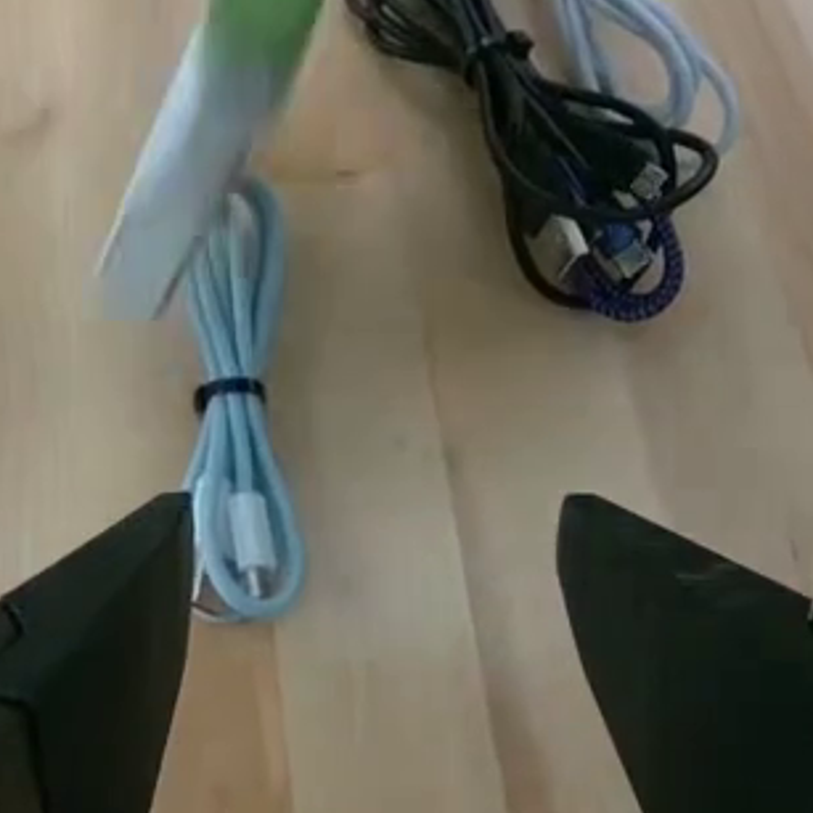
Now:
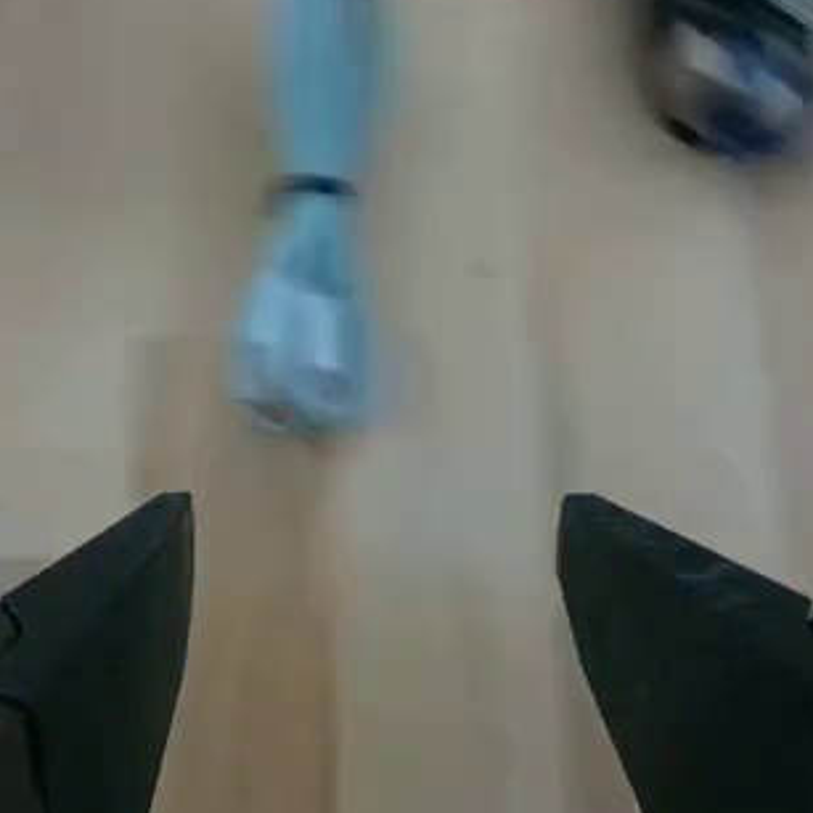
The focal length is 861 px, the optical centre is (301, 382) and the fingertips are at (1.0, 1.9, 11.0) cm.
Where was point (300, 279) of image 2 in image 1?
[222, 480]
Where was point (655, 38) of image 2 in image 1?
[518, 223]
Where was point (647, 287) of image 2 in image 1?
[545, 442]
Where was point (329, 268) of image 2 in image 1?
[245, 466]
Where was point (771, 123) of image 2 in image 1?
[639, 286]
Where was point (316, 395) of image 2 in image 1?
[248, 591]
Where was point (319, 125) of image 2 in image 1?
[226, 334]
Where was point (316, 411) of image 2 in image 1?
[251, 604]
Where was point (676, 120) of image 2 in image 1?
[554, 289]
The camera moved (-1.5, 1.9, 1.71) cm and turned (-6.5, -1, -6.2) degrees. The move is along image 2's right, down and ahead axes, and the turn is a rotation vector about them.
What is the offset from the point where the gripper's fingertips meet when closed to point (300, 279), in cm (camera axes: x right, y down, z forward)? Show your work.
In image 1: (222, 480)
Lens distortion: small
With the camera's turn undone = (222, 480) rotated by (6.5, 1, 6.2) degrees = (233, 374)
Disparity in y = 374 − 279 = 95 px
Pixels from centre = 374 − 382 = -8 px
Depth = (focal length × move down − pixels from centre × move ahead) / disparity = (861 × 1.9 − (-8) × 1.71) / 95 = (1635.9 − (-13.68)) / 95 = 1649.58 / 95 = 17.4 cm
Right of the camera = (x − centre x) × depth / focal length = (300 − 301) × 17.4 / 861 = 0.0 cm
Down from the camera = (y − centre y) × depth / focal length = (279 − 382) × 17.4 / 861 = -2.1 cm
From the fingertips = (right, down, depth) − fingertips = (0.0, -2.1, 17.4) − (1.0, 1.9, 11.0) = (-1.0, -4.0, 6.4) cm
Between the fingers? no
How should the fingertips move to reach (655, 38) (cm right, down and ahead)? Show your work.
In image 1: (518, 223)
Lens distortion: small
With the camera's turn undone = (518, 223) rotated by (6.5, 1, 6.2) degrees = (562, 145)
Disparity in y = 145 − 38 = 107 px
Pixels from centre = 145 − 382 = -237 px
Depth = (focal length × move down − pixels from centre × move ahead) / disparity = (861 × 1.9 − (-237) × 1.71) / 107 = (1635.9 − (-405.27)) / 107 = 2041.17 / 107 = 19.1 cm
Right of the camera = (x − centre x) × depth / focal length = (655 − 301) × 19.1 / 861 = 7.9 cm
Down from the camera = (y − centre y) × depth / focal length = (38 − 382) × 19.1 / 861 = -7.6 cm
From the fingertips = (right, down, depth) − fingertips = (7.9, -7.6, 19.1) − (1.0, 1.9, 11.0) = (6.9, -9.5, 8.1) cm
Between the fingers? no
